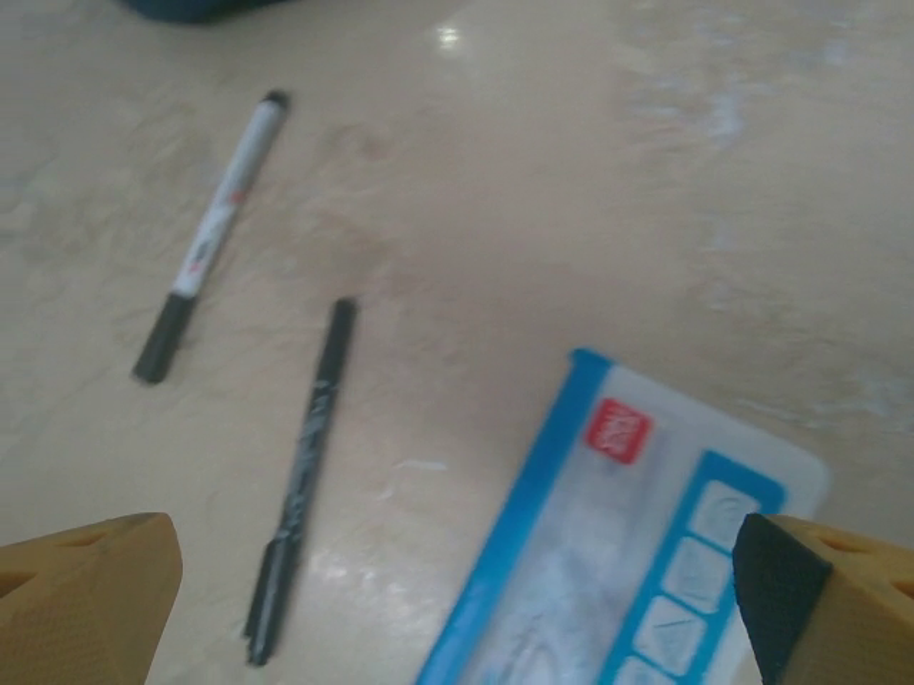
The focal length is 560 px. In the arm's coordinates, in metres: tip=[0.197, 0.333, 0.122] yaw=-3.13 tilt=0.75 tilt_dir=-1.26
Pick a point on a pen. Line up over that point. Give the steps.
Pen: at (160, 348)
Going straight down, the gripper lands at: (541, 508)
Offset right in the image ~ -0.162 m
Offset up in the image ~ 0.065 m
Image right, in the arm's axes = (cos(yaw), sin(yaw)) = (cos(-3.13), sin(-3.13)) = (-1.000, -0.012)
Image up, in the arm's axes = (-sin(yaw), cos(yaw)) = (0.012, -1.000)
Move = offset right * image right + offset up * image up = -0.162 * (-1.000, -0.012) + 0.065 * (0.012, -1.000) = (0.163, -0.063) m
Target = tip + move = (0.197, 0.333) + (0.163, -0.063) = (0.360, 0.270) m
Length of the move = sqrt(0.163**2 + (-0.063)**2) = 0.175 m
Lined up to begin with (within 0.02 m)? 0.175 >= 0.02, so no
